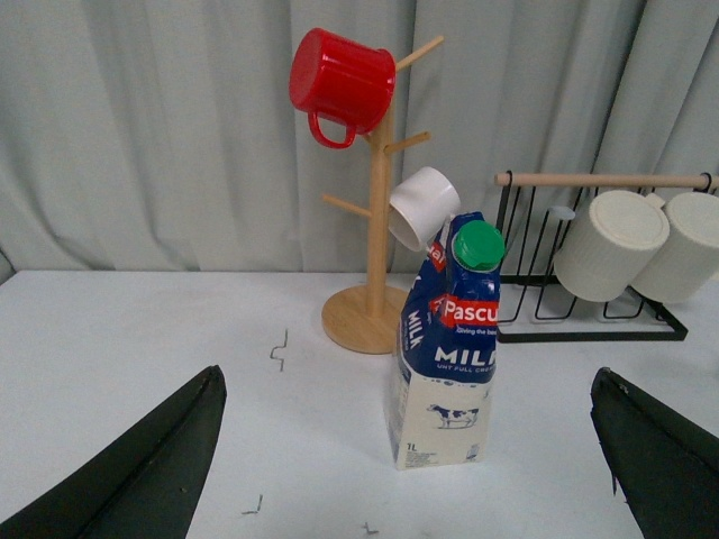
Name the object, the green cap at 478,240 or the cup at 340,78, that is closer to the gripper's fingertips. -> The green cap
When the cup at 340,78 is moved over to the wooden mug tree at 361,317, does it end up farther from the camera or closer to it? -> Farther
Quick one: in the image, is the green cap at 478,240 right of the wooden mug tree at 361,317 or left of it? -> Right
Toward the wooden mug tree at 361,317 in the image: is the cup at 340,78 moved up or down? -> Down
